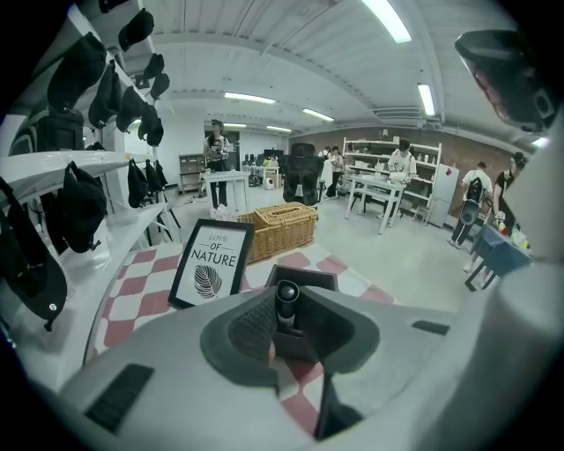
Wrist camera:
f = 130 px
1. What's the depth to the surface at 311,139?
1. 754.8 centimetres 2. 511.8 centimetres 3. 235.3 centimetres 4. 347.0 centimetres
2.
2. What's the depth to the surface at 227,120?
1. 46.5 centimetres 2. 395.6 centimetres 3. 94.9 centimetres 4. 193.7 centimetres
2.
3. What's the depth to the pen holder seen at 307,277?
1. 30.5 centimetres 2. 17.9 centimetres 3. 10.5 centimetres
2.
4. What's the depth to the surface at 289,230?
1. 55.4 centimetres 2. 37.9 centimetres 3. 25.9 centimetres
2.
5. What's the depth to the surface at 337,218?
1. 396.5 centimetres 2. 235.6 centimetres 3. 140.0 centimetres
2.
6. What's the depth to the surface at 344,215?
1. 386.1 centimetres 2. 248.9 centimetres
2.
